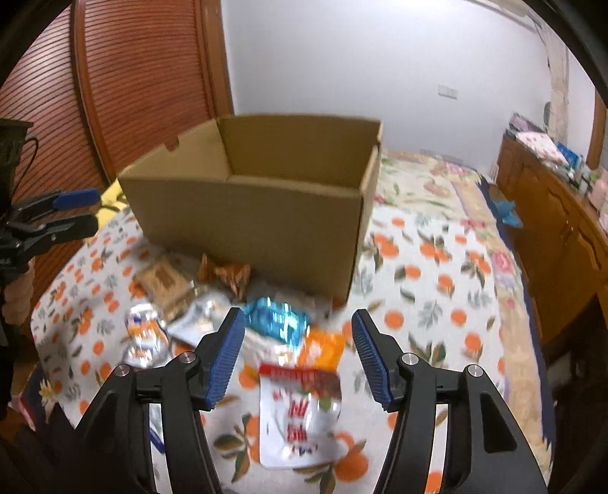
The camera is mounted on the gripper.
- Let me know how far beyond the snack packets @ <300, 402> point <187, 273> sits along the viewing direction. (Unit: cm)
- 12.1 cm.
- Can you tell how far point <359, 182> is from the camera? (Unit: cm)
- 36.4 cm.
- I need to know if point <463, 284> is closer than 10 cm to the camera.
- No.
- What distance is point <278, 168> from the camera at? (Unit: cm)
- 40.4 cm.
